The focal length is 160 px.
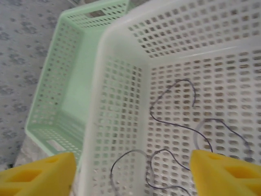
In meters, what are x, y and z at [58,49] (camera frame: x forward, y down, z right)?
(0.442, -0.138, -0.203)

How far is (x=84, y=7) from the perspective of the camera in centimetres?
36.0

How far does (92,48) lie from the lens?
0.445m

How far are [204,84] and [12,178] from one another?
24.9 centimetres

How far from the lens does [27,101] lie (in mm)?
620

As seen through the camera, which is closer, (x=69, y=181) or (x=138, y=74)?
(x=69, y=181)

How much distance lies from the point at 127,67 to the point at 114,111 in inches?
3.29

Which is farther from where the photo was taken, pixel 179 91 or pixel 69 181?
pixel 179 91

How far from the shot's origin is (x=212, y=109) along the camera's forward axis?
23.2 centimetres

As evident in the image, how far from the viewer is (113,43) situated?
26.4 centimetres

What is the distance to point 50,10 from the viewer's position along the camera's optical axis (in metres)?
0.569

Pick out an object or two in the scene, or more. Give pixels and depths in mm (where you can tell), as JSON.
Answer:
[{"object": "white perforated plastic basket", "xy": [95, 122], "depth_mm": 237}, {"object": "thin dark wire", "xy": [179, 125]}]

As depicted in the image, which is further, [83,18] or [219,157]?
[83,18]

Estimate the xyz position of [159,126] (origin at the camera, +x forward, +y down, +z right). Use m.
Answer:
(0.275, 0.049, 0.050)

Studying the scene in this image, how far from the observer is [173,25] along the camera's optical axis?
224mm

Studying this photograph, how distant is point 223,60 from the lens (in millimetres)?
236

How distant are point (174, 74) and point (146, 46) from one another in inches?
2.77
